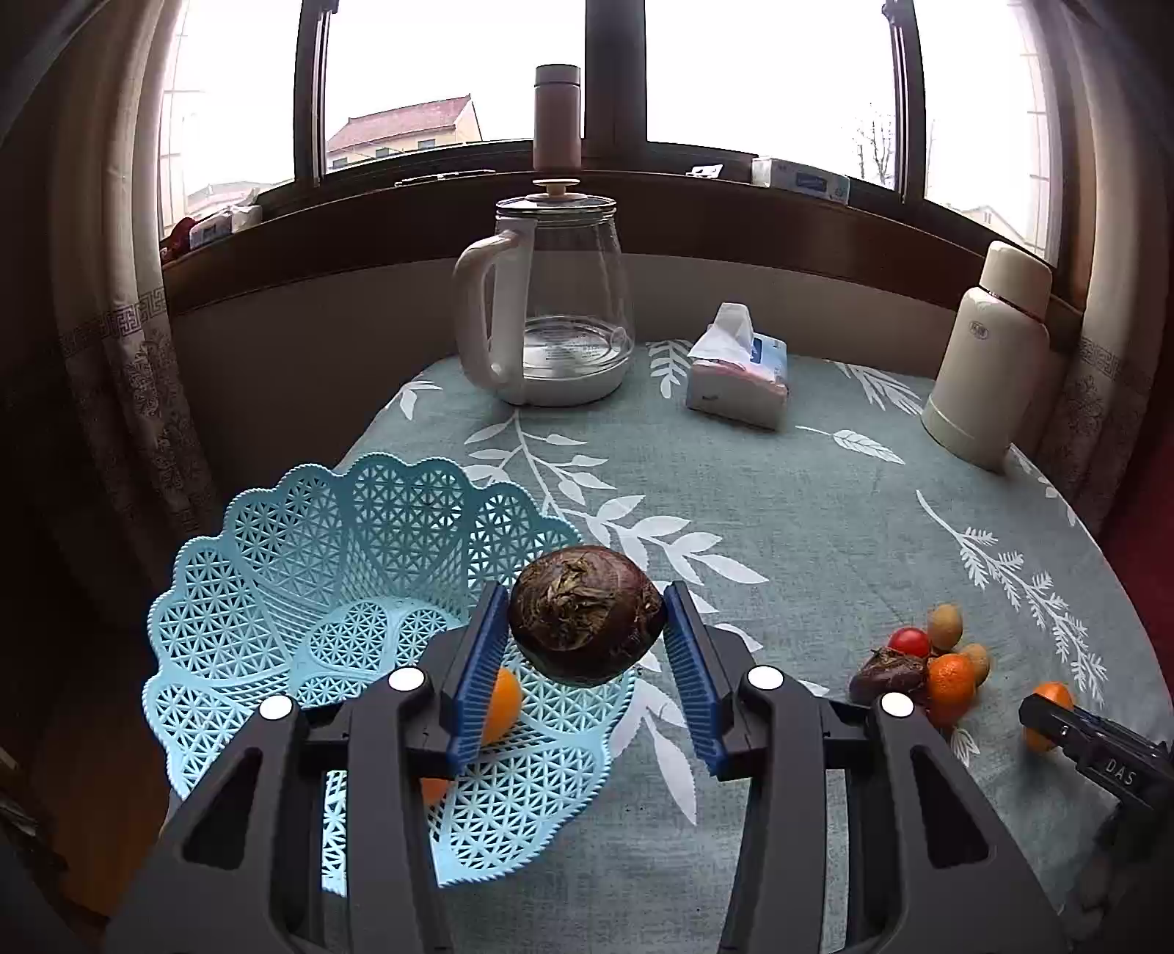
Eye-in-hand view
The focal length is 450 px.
Prompt: Would the centre of the photo get closer to the pale blue lattice basket located at (328,577) if the pale blue lattice basket located at (328,577) were nudged slightly leftward?
A: yes
B: no
Response: B

Prompt: Which image direction, right or left, takes a centred tool toward the pale blue lattice basket located at (328,577)?
A: left
B: right
Response: A

